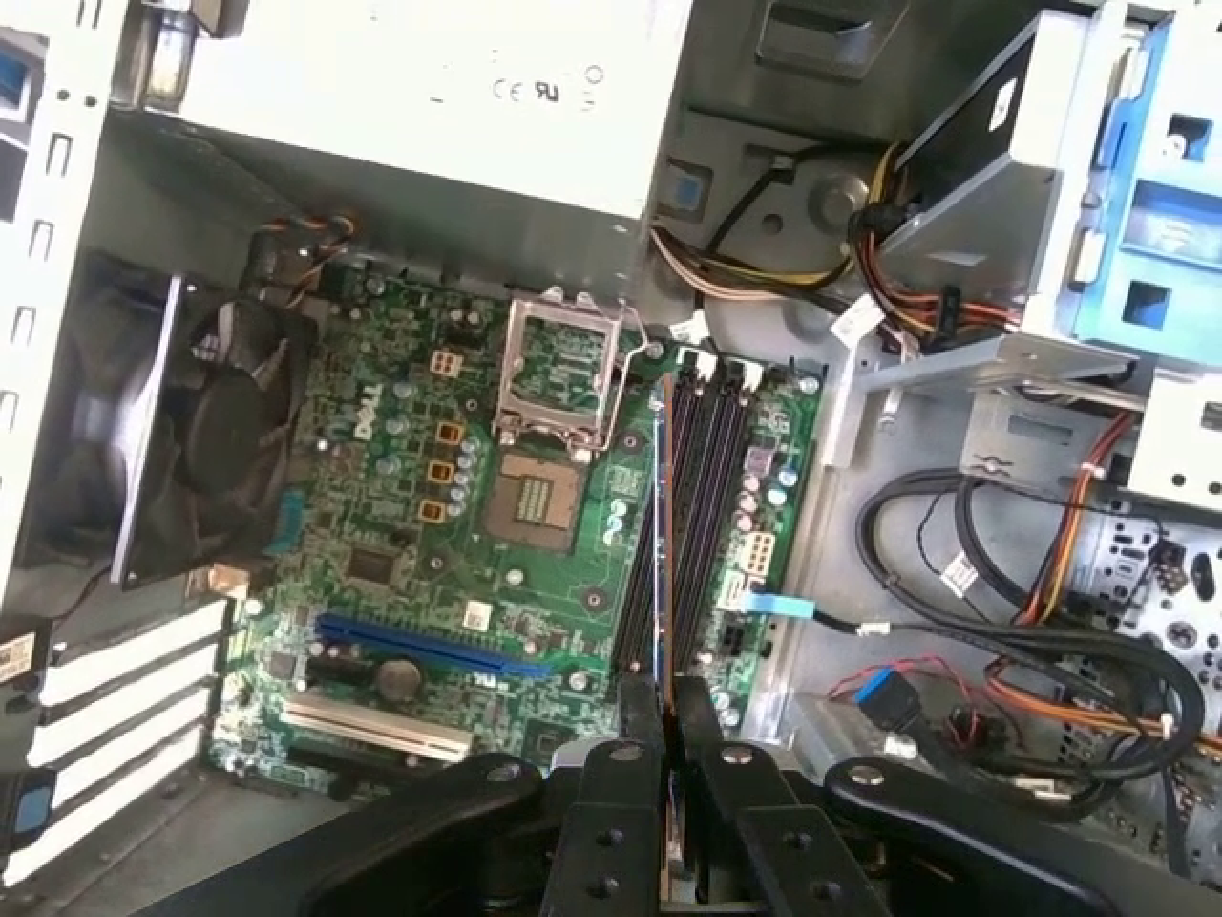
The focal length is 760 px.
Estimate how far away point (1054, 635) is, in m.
0.317
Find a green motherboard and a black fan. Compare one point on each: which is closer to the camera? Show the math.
Green motherboard: at (434, 533), depth ~ 35.0 cm
Black fan: at (180, 381), depth ~ 21.6 cm
Comparison: 21.6 < 35.0
Closer to the camera: black fan
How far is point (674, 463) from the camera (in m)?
0.337
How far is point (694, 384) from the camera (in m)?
0.339
